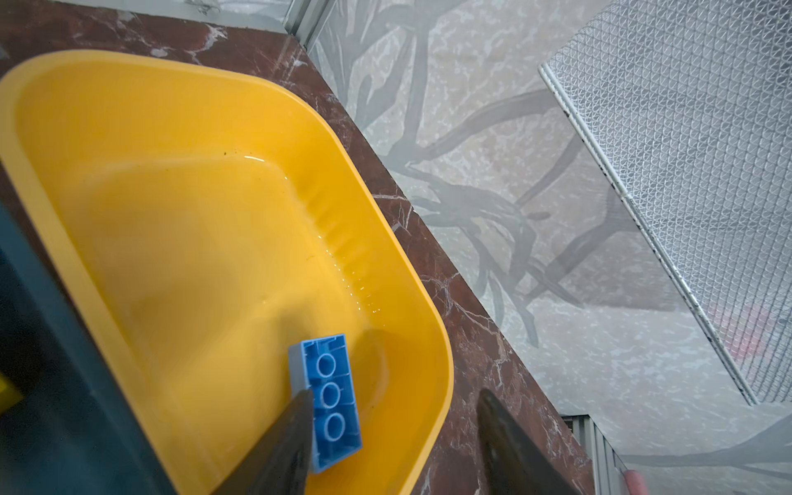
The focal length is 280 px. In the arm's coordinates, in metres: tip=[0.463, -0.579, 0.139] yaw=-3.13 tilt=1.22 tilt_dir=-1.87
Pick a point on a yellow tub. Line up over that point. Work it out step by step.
Yellow tub: at (172, 214)
Where the gripper would land: (270, 434)
Error right in the image ≈ -0.092 m
Error up in the image ≈ 0.107 m
Image right, in the arm's axes = (cos(yaw), sin(yaw)) = (cos(-3.13), sin(-3.13)) = (-1.000, -0.012)
Image up, in the arm's axes = (-sin(yaw), cos(yaw)) = (0.012, -1.000)
Move = error right × image right + error up × image up = -0.092 × (-1.000, -0.012) + 0.107 × (0.012, -1.000) = (0.093, -0.106) m
New position = tip + move = (0.463, -0.579) + (0.093, -0.106) = (0.556, -0.685) m
Length of the move = √(0.093² + (-0.106)²) = 0.141 m
Lined up before moving (within 0.02 m)? 0.141 ≥ 0.02, so no
